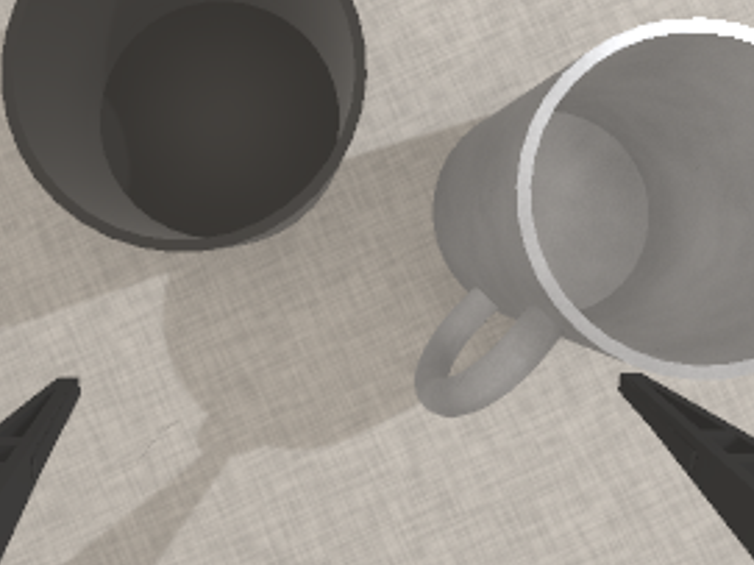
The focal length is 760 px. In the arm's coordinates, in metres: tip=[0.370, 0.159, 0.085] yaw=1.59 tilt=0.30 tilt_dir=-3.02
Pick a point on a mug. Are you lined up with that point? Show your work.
Mug: at (187, 65)
Going straight down, the gripper lands at: (331, 321)
Error right in the image: about -0.050 m
Error up in the image: about 0.091 m
Image right, in the arm's axes = (cos(yaw), sin(yaw)) = (cos(1.59), sin(1.59)) = (-0.019, 1.000)
Image up, in the arm's axes = (-sin(yaw), cos(yaw)) = (-1.000, -0.019)
Move = error right * image right + error up * image up = -0.050 * (-0.019, 1.000) + 0.091 * (-1.000, -0.019) = (-0.090, -0.052) m
Goal = tip + move = (0.370, 0.159) + (-0.090, -0.052) = (0.280, 0.107) m
Distance to move = sqrt((-0.090)^2 + (-0.052)^2) = 0.104 m
Lined up (within 0.02 m)? 0.104 >= 0.02, so no
